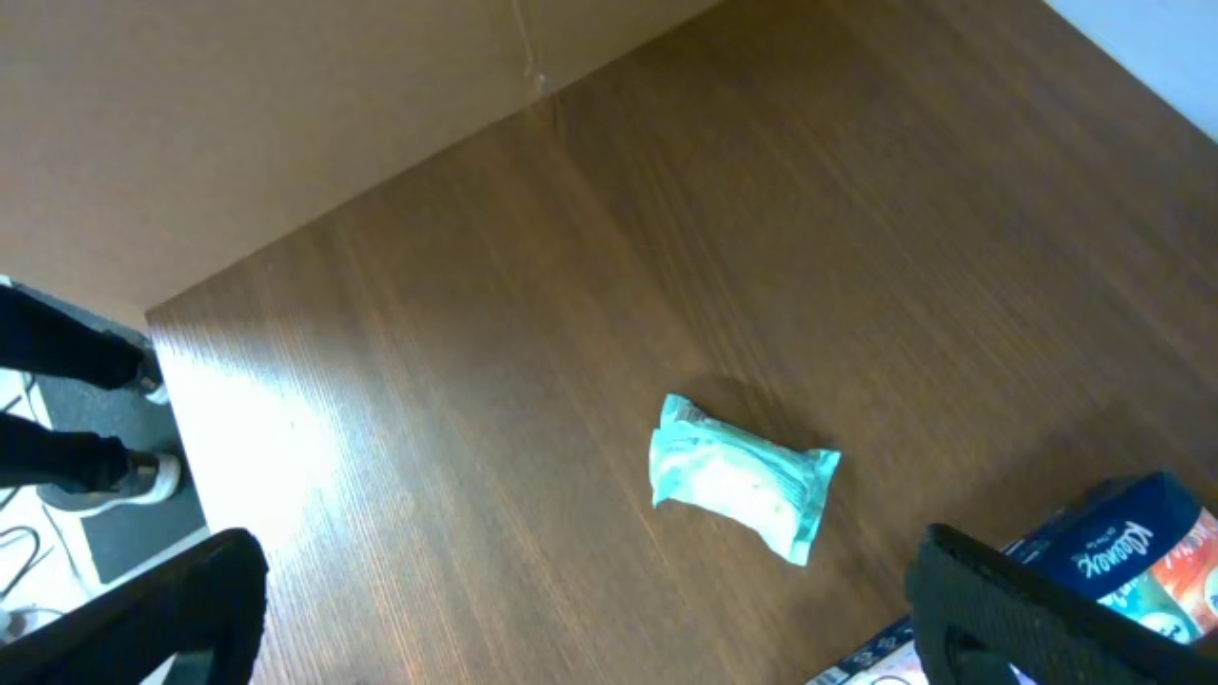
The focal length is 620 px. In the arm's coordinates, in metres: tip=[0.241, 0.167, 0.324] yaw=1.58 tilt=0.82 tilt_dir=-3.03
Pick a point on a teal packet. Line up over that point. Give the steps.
Teal packet: pixel (726, 472)
Where the gripper would land: (657, 573)
Gap right in the picture ≈ 0.045 m
Gap up in the picture ≈ 0.060 m
Picture right, in the arm's axes = (cos(yaw), sin(yaw)) = (cos(1.58), sin(1.58)) = (-0.009, 1.000)
Picture up, in the arm's axes = (-sin(yaw), cos(yaw)) = (-1.000, -0.009)
Move = gap right × picture right + gap up × picture up = 0.045 × (-0.009, 1.000) + 0.060 × (-1.000, -0.009) = (-0.060, 0.044) m
Target = tip + move = (0.241, 0.167) + (-0.060, 0.044) = (0.181, 0.211) m
Distance to move = √((-0.060)² + 0.044²) = 0.074 m
Lined up already (within 0.02 m)? 0.074 ≥ 0.02, so no
